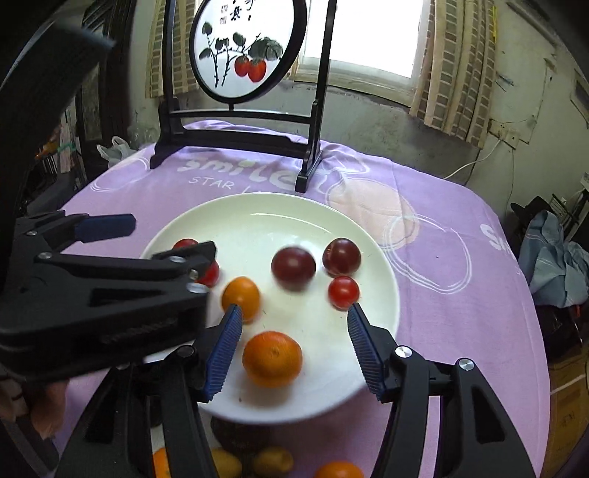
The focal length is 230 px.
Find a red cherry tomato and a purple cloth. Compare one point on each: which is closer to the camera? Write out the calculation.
Red cherry tomato: at (344, 291), depth ~ 19.8 cm
Purple cloth: at (465, 294), depth ~ 22.8 cm
Comparison: 19.8 < 22.8
Answer: red cherry tomato
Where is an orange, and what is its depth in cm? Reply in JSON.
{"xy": [272, 357], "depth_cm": 14.0}
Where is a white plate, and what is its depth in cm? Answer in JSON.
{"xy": [248, 226], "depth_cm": 27.4}
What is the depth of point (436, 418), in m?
0.132
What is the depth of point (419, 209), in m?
0.343
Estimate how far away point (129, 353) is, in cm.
6.0
